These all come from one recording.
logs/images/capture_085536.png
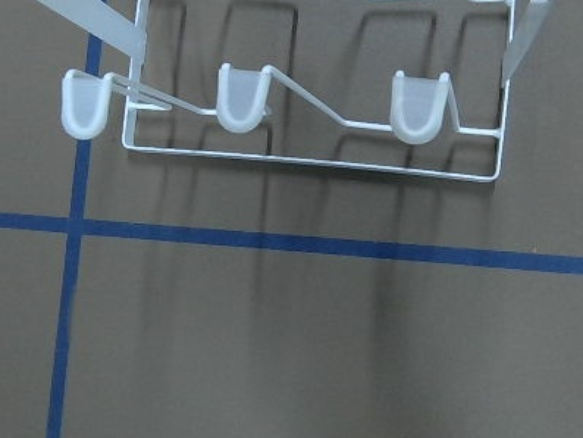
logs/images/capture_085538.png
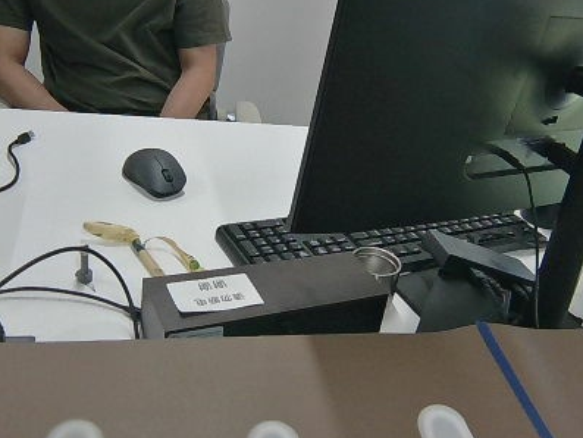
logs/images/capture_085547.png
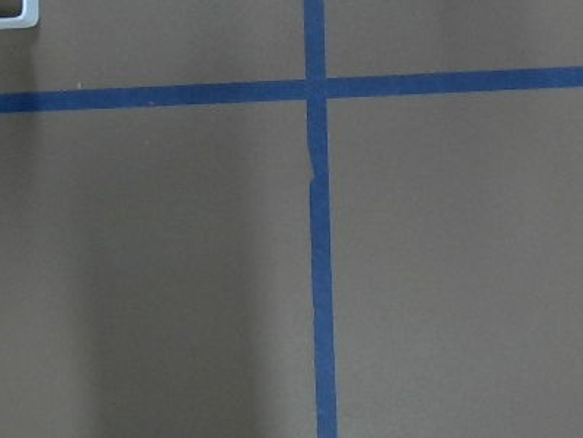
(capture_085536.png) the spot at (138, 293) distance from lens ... 43cm
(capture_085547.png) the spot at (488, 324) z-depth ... 33cm
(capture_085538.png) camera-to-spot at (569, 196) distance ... 65cm
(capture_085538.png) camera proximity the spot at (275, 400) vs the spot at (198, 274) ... the spot at (275, 400)
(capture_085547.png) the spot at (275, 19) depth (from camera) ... 33cm
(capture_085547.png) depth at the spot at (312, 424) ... 34cm
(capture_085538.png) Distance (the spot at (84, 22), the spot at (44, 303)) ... 87cm
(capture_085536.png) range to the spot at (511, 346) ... 39cm
